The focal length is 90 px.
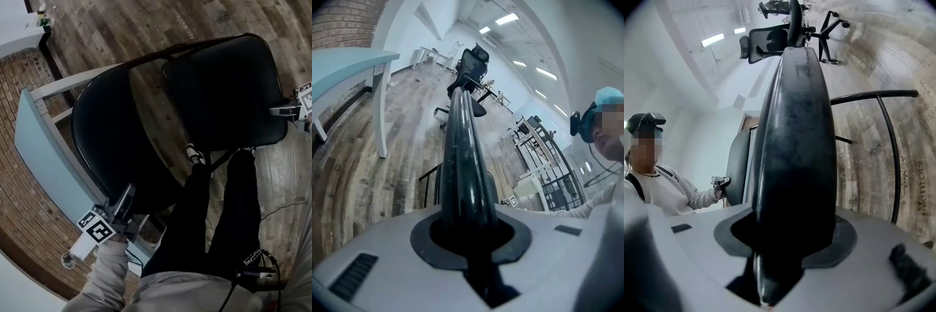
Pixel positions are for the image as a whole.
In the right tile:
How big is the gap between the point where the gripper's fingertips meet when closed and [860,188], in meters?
0.53

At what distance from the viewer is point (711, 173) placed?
1534 millimetres

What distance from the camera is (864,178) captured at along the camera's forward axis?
1.198ft

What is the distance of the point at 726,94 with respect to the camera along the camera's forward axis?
7.542ft

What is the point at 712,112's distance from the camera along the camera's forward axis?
6.634 feet

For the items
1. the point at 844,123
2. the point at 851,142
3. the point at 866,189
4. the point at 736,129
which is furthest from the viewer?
the point at 736,129

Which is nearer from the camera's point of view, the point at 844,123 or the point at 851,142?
the point at 851,142

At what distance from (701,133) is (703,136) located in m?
0.16

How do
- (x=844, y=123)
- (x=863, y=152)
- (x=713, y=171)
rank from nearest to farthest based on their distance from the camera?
(x=863, y=152) < (x=844, y=123) < (x=713, y=171)

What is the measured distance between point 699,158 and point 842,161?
2450 millimetres

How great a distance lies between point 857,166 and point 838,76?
0.80m

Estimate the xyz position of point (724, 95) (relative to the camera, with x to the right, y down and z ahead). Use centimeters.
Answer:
(-173.0, -185.1, 230.7)

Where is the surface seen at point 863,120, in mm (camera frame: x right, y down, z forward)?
(467, -203, 388)

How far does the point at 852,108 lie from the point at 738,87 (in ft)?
10.46

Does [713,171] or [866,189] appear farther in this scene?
[713,171]

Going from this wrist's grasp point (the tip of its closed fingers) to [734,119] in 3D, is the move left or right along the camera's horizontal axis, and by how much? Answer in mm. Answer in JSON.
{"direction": "left", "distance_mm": 1051}

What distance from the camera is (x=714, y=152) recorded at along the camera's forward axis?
1672 millimetres

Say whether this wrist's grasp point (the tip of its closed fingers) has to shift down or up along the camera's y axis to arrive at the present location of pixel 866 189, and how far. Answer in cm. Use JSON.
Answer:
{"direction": "down", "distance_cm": 11.9}

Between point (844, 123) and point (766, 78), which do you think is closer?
point (844, 123)

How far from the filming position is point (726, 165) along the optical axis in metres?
1.57

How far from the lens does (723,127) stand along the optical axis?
6.081ft

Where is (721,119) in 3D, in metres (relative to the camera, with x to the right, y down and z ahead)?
(-1.399, -0.863, 1.937)

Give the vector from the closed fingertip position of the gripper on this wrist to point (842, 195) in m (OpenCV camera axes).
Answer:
(0.437, 0.228, 0.440)

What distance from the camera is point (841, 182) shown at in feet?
1.91

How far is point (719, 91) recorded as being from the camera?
7.860 feet

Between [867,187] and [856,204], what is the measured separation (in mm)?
129

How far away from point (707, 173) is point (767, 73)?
3.73m
